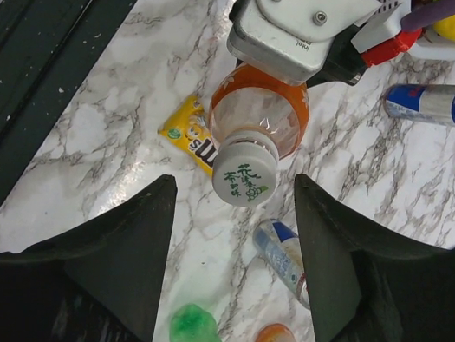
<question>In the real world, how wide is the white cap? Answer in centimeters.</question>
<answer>2.8 cm</answer>
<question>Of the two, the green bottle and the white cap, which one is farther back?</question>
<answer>The green bottle</answer>
